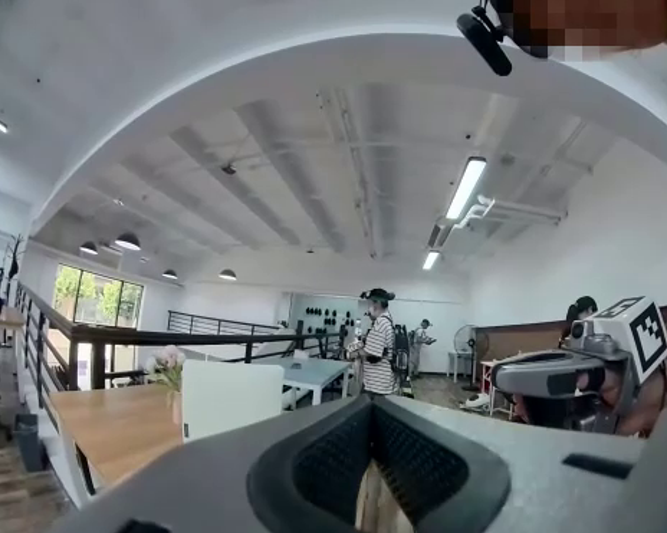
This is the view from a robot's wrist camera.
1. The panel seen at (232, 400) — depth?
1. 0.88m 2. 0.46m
2. 0.46m
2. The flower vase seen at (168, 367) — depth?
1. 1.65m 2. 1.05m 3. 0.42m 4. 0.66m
4. 0.66m
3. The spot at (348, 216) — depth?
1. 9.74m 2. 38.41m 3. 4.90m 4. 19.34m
3. 4.90m
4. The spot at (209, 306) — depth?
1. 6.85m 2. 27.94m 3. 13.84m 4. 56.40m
1. 6.85m
